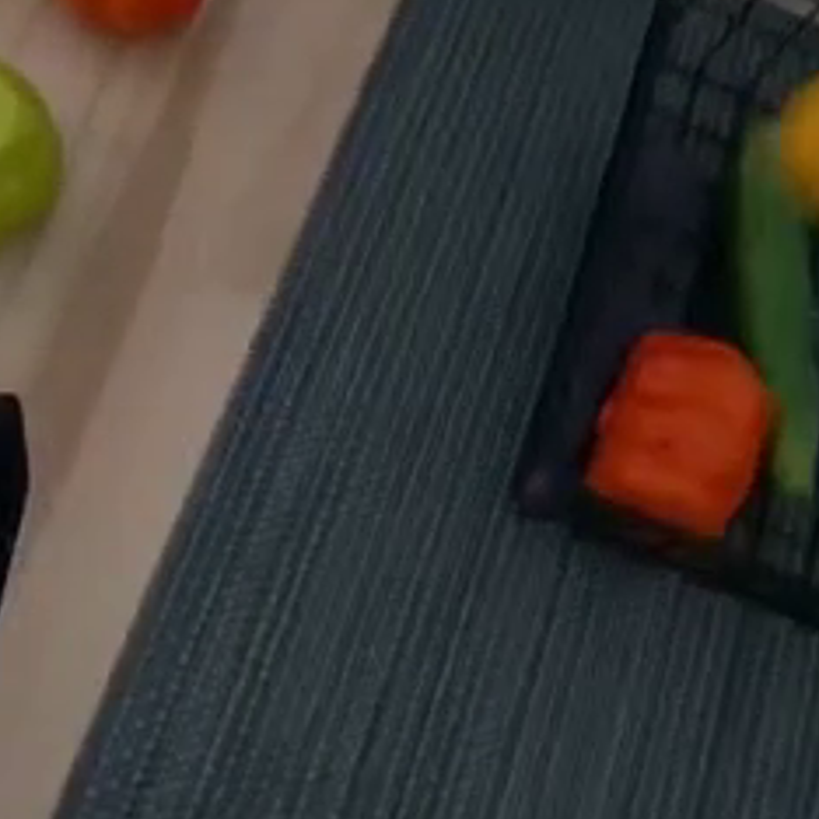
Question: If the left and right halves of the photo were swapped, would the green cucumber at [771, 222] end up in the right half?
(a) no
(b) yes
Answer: a

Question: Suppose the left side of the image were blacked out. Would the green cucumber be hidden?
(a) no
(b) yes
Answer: a

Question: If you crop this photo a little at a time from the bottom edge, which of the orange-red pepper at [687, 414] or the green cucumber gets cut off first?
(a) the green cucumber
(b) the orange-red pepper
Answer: b

